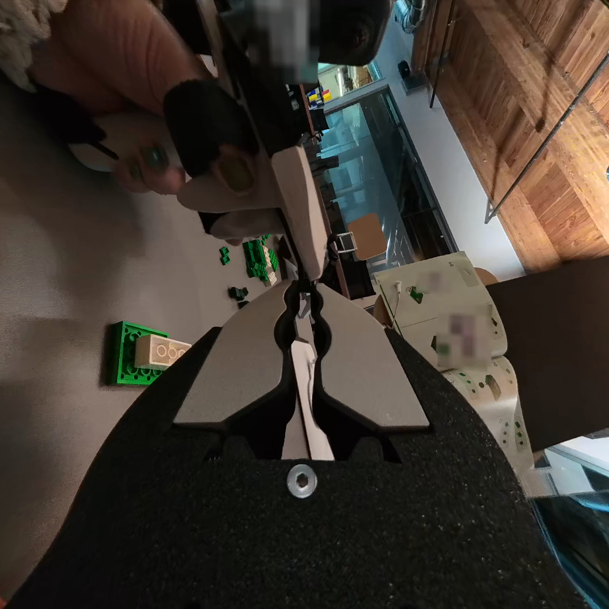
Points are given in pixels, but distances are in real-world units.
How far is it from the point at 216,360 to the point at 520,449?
562 millimetres

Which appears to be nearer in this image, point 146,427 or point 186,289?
point 146,427

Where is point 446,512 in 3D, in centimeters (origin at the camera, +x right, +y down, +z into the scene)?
(2.5, 3.7, 4.6)

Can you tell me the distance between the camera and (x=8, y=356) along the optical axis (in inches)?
3.69

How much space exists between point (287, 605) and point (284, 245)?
511 millimetres

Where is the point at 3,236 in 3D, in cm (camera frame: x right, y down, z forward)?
(-11.9, -2.7, 10.1)

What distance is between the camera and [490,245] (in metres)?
3.71

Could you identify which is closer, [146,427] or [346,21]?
[146,427]

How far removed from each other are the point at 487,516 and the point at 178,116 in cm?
15.5

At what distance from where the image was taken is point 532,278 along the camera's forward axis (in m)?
0.46

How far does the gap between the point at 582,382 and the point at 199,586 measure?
642 millimetres

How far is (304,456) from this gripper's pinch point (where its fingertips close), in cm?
31.4

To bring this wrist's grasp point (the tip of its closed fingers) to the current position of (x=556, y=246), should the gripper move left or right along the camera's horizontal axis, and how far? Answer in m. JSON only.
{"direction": "right", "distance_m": 3.314}

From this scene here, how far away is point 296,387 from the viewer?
0.39 m

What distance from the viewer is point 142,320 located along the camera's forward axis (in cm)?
15.5

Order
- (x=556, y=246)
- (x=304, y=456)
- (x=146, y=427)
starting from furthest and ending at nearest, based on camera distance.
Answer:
1. (x=556, y=246)
2. (x=304, y=456)
3. (x=146, y=427)

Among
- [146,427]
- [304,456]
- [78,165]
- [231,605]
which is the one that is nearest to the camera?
[231,605]

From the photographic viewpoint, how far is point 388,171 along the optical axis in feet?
14.92

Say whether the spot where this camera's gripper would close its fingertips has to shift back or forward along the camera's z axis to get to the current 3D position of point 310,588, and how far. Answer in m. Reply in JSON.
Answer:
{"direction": "back", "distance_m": 0.106}

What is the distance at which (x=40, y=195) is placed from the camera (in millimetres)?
118

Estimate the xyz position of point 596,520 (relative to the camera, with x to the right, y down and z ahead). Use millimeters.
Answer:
(3500, 2595, 3063)

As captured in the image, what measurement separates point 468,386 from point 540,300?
0.22 m

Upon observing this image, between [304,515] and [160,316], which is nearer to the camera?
[304,515]

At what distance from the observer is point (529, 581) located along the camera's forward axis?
39 mm

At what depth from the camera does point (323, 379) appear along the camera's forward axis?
75 millimetres

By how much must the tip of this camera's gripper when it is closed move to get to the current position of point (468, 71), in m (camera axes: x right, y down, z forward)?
(2.628, -3.719, 3.940)

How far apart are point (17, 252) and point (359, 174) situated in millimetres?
5290
